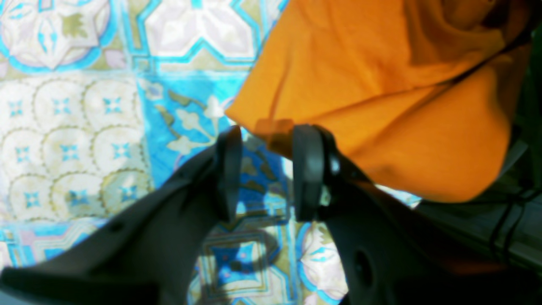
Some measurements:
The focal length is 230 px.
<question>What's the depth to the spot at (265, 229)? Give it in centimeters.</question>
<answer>~16.7 cm</answer>
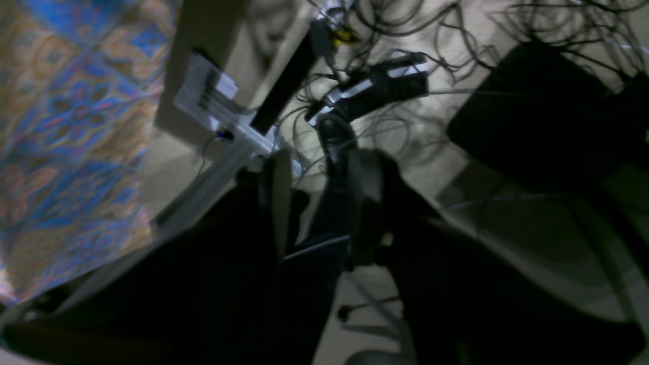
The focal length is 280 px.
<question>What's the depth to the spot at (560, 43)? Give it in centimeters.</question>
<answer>~33.0 cm</answer>
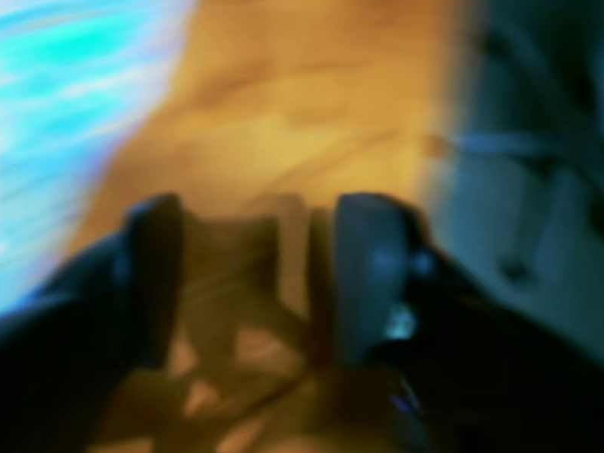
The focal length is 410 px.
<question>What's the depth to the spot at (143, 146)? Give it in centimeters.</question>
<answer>~18.1 cm</answer>
